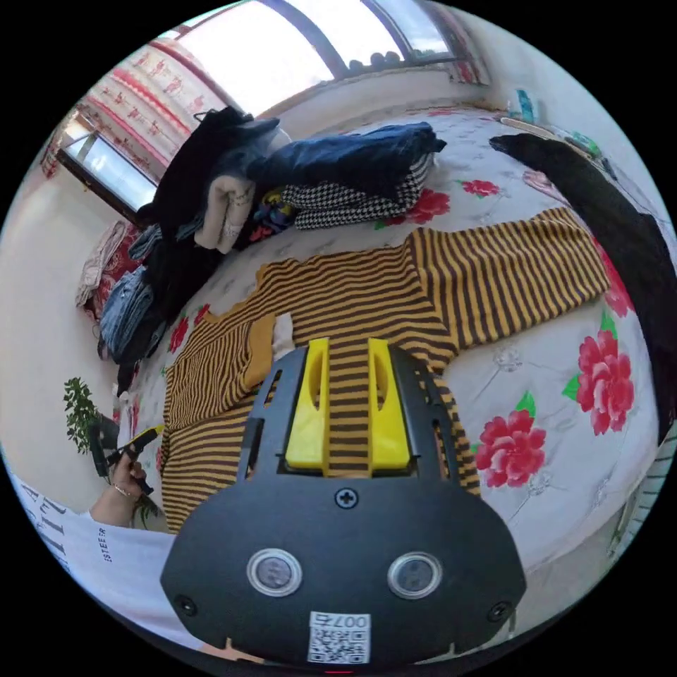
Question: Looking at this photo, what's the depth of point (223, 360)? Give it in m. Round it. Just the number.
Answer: 0.36

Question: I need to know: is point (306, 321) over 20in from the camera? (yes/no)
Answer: No

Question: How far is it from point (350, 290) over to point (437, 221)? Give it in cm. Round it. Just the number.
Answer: 22

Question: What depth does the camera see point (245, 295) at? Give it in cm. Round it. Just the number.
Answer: 46

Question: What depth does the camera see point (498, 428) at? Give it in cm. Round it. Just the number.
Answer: 16

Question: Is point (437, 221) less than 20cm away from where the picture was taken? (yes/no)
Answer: No

